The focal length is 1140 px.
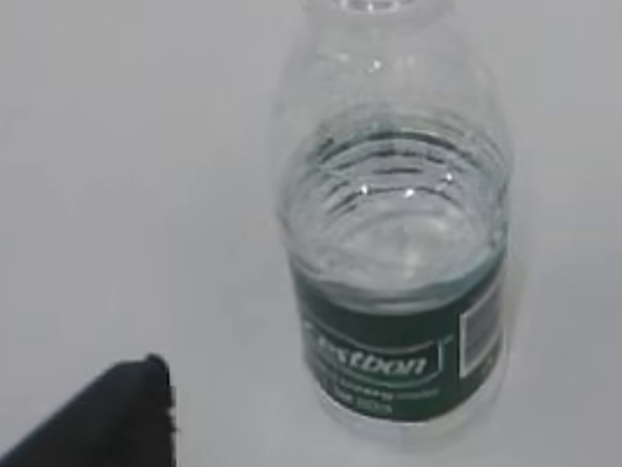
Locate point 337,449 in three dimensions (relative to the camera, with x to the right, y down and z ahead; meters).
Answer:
(0.008, 0.063, 0.342)

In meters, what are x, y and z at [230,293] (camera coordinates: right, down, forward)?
(-0.025, 0.019, 0.380)

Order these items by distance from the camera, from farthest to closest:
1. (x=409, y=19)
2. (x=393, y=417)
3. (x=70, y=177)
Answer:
(x=70, y=177) → (x=393, y=417) → (x=409, y=19)

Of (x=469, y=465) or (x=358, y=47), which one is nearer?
(x=358, y=47)

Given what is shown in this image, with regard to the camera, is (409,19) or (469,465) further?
(469,465)

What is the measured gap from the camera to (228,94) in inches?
17.17

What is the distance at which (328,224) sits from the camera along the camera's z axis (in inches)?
10.63

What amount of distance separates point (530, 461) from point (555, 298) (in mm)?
59

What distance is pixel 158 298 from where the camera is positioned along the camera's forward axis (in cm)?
38.2

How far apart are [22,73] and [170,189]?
0.286 ft

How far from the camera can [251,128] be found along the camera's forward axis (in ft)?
1.392

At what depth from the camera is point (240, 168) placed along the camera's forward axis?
0.413m

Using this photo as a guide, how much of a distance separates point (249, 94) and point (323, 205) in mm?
175

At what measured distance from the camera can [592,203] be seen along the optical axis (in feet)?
1.277

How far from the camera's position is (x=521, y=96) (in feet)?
1.389

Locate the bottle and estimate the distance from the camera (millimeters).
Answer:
(400, 177), 263 millimeters

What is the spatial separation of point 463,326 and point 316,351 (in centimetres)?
4.3

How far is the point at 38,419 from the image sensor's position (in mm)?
360
